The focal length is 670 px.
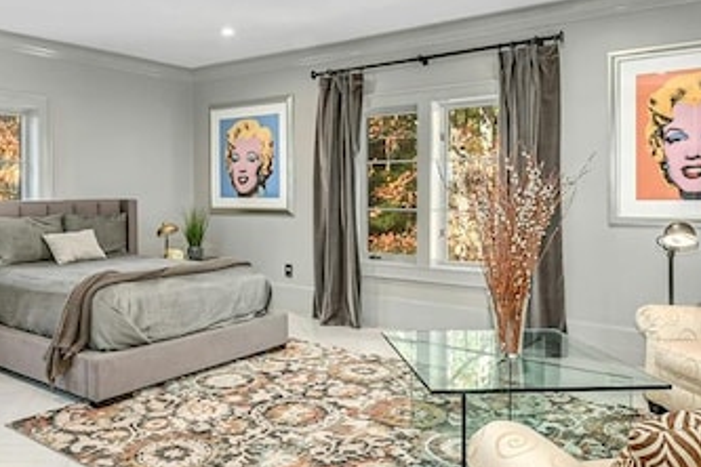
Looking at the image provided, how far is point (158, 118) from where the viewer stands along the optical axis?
6.94 m

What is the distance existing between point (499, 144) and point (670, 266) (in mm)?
1597

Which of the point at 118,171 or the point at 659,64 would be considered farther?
the point at 118,171

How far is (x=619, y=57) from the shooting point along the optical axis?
15.9 ft

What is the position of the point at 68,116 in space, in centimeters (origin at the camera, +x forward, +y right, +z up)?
(607, -262, 108)

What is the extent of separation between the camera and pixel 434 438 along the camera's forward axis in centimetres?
336

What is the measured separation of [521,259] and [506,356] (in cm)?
51

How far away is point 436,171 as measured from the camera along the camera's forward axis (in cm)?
578

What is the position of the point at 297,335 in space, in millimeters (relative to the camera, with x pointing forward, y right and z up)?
(5789, -469, -889)

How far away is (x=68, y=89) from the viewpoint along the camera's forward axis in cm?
606

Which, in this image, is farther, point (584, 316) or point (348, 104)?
point (348, 104)

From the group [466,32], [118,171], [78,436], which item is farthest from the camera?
[118,171]

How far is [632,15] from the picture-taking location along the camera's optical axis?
481 centimetres

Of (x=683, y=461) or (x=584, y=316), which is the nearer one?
(x=683, y=461)

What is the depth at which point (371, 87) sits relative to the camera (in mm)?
6071

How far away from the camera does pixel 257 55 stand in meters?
6.61

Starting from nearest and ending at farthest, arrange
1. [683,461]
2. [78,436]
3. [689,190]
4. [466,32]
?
[683,461] → [78,436] → [689,190] → [466,32]

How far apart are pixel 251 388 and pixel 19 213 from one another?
9.10 ft

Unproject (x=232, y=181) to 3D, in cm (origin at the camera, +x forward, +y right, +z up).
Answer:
(702, -126, 54)

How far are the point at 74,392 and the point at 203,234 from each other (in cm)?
339

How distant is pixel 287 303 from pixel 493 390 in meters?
4.10

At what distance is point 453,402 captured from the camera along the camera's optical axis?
396 centimetres

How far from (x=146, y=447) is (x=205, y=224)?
4.19 meters
